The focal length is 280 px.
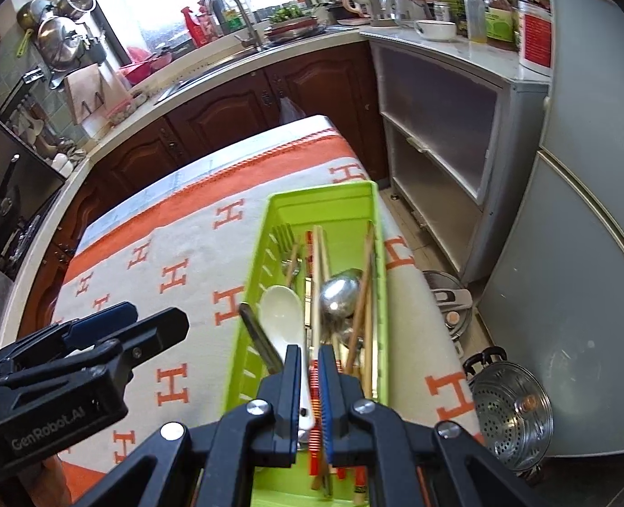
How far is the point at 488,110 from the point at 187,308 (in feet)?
1.991

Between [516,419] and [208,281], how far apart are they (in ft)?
2.239

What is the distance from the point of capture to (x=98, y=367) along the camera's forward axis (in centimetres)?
6.6

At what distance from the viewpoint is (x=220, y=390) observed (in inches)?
8.81

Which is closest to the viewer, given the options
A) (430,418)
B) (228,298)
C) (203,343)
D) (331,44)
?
(430,418)

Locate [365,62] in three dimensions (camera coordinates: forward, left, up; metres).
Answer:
(0.795, -0.187, 0.684)

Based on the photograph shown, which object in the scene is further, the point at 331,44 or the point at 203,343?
the point at 331,44

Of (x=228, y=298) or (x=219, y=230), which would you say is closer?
(x=228, y=298)

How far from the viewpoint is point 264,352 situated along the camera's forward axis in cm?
20.5

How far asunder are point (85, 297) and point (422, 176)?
98.1cm

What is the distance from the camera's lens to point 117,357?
0.083 m

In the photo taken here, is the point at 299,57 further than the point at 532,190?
Yes

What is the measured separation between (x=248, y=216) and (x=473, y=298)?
770mm

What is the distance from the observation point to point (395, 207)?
3.805 feet

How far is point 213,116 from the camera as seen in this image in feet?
2.724

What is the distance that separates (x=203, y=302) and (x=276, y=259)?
99mm

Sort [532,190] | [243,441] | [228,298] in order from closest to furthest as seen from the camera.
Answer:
1. [243,441]
2. [228,298]
3. [532,190]

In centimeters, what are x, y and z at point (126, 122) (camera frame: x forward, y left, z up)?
(84.4, 74.4, 55.8)

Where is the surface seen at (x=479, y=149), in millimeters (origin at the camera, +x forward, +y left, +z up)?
(489, -359, 234)

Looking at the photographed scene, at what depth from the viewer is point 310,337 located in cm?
21.4

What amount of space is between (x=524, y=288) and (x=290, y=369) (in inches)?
24.62

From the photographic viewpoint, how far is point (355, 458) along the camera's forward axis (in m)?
0.059

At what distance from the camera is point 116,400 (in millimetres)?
64
